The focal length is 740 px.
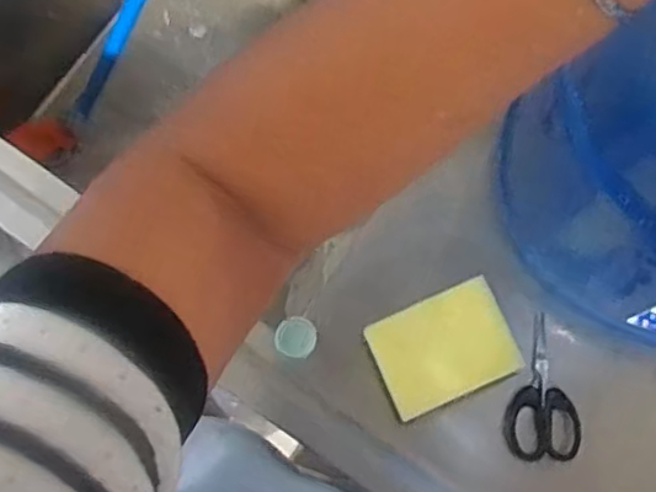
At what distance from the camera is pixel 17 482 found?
0.19 m

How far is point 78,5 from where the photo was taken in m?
1.00

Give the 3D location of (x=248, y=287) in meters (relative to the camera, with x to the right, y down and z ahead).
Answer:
(-0.029, 0.015, 0.271)

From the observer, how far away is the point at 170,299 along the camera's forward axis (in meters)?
0.23

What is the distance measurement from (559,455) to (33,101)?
2.743 feet

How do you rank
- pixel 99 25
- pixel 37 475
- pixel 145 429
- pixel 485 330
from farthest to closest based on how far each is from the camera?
pixel 99 25 → pixel 485 330 → pixel 145 429 → pixel 37 475

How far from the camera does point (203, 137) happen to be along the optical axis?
0.25 m

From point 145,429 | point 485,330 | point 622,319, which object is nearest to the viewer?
point 145,429

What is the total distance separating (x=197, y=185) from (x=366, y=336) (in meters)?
0.34

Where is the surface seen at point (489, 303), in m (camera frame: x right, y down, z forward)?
(0.122, 0.043, 0.563)

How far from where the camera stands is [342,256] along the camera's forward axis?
1.930ft

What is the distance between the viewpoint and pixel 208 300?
24.8cm

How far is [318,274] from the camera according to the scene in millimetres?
590

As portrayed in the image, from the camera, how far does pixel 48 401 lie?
0.658ft

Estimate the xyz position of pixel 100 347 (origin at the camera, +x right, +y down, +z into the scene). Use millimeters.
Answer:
(-66, 29, 216)

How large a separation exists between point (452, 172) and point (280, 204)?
0.34m

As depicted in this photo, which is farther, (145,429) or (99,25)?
(99,25)

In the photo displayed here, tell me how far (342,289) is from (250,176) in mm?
346

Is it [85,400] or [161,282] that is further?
[161,282]

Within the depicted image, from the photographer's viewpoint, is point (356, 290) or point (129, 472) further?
point (356, 290)

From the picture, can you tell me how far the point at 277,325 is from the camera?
22.85 inches

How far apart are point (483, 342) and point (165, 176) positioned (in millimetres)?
366
